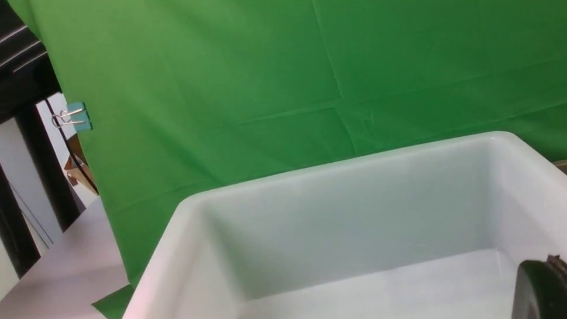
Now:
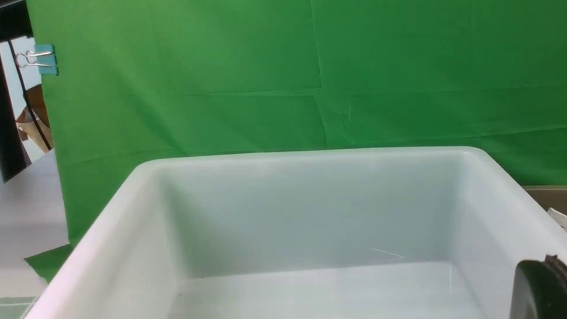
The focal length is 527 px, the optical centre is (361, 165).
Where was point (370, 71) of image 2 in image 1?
[386, 74]
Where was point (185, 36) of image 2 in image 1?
[203, 72]
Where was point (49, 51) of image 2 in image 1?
[80, 108]
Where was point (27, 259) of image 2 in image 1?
[94, 304]
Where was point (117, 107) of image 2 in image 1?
[152, 150]
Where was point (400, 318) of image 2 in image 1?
[453, 312]
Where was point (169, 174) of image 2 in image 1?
[211, 205]
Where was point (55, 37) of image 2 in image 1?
[84, 95]
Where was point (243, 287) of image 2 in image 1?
[297, 303]
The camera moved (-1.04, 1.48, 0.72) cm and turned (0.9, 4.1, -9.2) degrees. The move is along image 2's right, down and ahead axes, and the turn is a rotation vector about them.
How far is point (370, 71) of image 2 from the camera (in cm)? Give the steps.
In image 1: (386, 74)
Lens distortion: small
With the camera's turn undone = (386, 74) rotated by (-0.9, -4.1, 9.2) degrees = (362, 85)
Disparity in y = 85 - 71 = 14 px
Pixels from centre = 85 - 165 = -80 px
Depth = (focal length * move down - pixels from centre * move ahead) / disparity = (527 * 1.48 - (-80) * 0.72) / 14 = (779.96 - (-57.6)) / 14 = 837.56 / 14 = 59.8 cm
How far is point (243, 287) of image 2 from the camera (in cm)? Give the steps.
In image 1: (297, 303)
Lens distortion: small
With the camera's turn undone = (297, 303) rotated by (-0.9, -4.1, 9.2) degrees = (236, 298)
Disparity in y = 298 - 287 = 11 px
Pixels from centre = 298 - 165 = 133 px
Depth = (focal length * move down - pixels from centre * move ahead) / disparity = (527 * 1.48 - 133 * 0.72) / 11 = (779.96 - 95.76) / 11 = 684.2 / 11 = 62.2 cm
